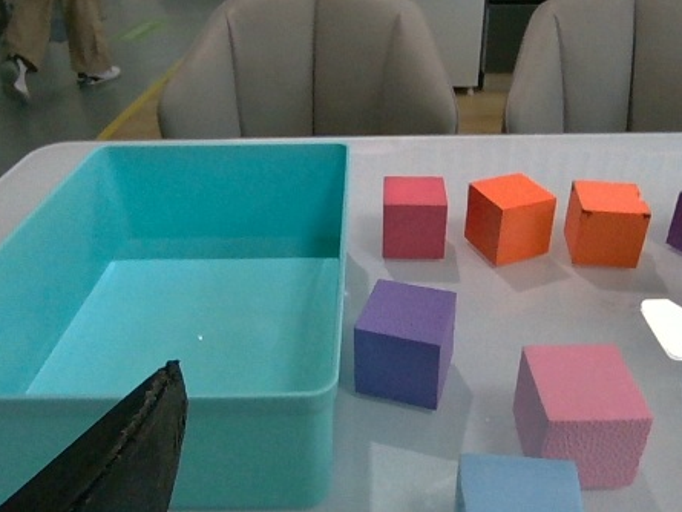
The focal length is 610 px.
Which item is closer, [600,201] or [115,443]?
[115,443]

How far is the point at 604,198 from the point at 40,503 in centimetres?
56.0

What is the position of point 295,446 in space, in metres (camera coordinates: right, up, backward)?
(-0.024, -0.099, -0.325)

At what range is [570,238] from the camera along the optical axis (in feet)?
1.90

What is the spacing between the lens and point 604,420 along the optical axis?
333mm

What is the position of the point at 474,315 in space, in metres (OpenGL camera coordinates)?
(0.113, -0.050, -0.518)

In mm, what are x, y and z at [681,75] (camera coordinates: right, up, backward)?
(580, 307, -1003)

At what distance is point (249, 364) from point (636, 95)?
88.5cm

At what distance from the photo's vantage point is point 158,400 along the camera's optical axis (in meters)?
0.09

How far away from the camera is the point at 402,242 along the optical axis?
1.889ft

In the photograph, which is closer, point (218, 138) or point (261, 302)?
point (261, 302)

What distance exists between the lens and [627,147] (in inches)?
31.83

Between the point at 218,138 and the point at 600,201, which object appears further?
the point at 218,138

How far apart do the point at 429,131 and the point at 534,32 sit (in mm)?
253

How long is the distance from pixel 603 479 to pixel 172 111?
0.82m

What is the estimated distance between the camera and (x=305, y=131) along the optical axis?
1.06 meters

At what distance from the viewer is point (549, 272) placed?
56.8 centimetres

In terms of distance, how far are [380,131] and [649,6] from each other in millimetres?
513

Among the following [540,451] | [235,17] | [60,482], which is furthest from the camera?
[235,17]

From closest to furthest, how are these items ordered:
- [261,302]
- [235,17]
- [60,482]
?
[60,482], [261,302], [235,17]

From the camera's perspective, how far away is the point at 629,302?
524 mm

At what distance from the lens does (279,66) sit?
3.394ft

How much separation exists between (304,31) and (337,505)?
84.8 cm
